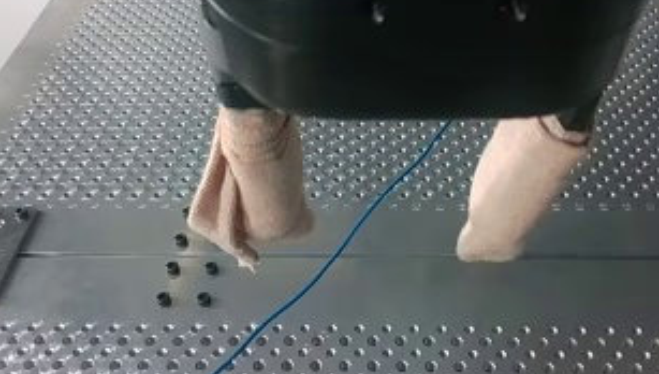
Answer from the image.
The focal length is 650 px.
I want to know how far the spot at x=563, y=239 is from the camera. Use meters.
0.537 m
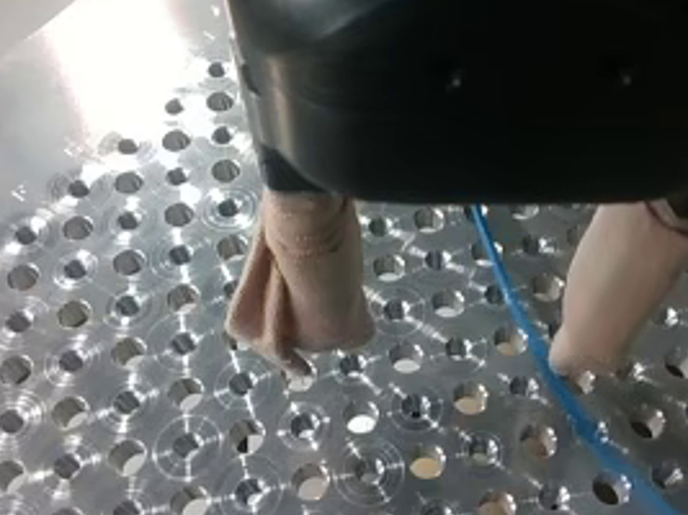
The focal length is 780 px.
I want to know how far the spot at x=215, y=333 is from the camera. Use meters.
0.214 m
